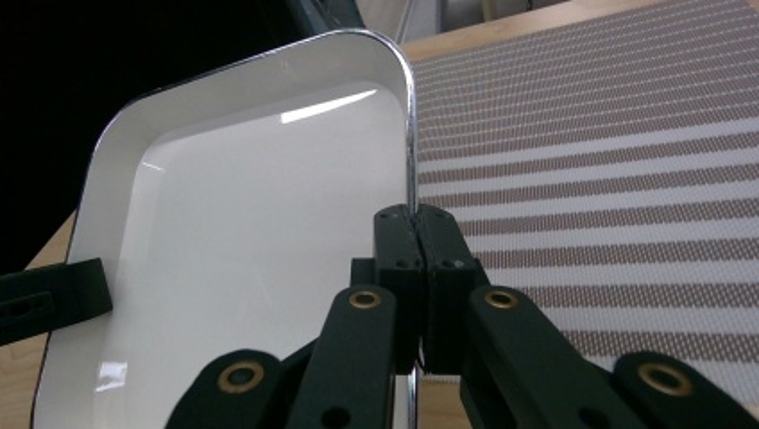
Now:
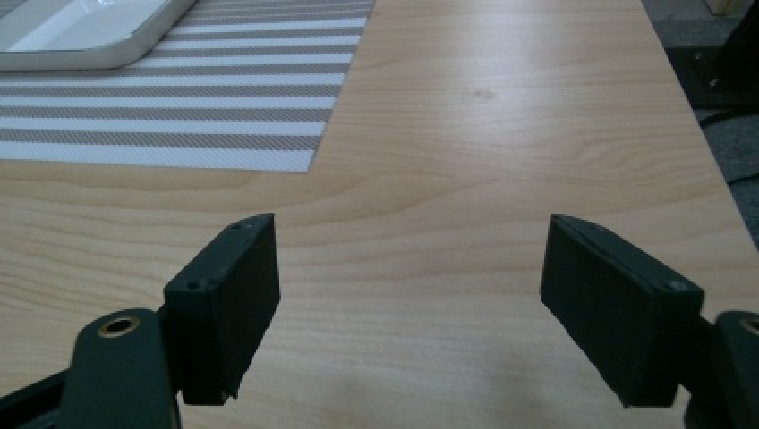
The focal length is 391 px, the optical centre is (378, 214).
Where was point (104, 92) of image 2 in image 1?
[514, 259]
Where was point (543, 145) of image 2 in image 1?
out of view
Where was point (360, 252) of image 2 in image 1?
out of view
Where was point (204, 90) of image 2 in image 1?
[685, 249]
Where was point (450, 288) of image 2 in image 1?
out of view
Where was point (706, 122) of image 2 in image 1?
out of view
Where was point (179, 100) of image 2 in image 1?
[661, 270]
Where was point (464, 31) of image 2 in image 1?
out of view
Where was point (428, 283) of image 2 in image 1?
out of view
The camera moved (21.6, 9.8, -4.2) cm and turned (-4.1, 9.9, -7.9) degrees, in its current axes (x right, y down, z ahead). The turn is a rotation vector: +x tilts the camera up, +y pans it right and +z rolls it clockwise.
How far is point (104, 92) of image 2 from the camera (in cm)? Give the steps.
In image 1: (514, 259)
Lens distortion: small
Without the rotation = (514, 259) rotated by (4.1, -9.9, 7.9) degrees = (436, 242)
Shift in x = 436 − 104 = 332 px
Pixels from centre = 436 − 378 = 58 px
Depth = (focal length × move right − pixels from centre × move ahead) / shift = (391 × 21.6 − 58 × (-4.2)) / 332 = (8445.6 − (-243.6)) / 332 = 8689.2 / 332 = 26.2 cm
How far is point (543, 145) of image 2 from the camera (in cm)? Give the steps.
In image 1: out of view, so can't triangulate
Estimated depth ≈ 17.8 cm
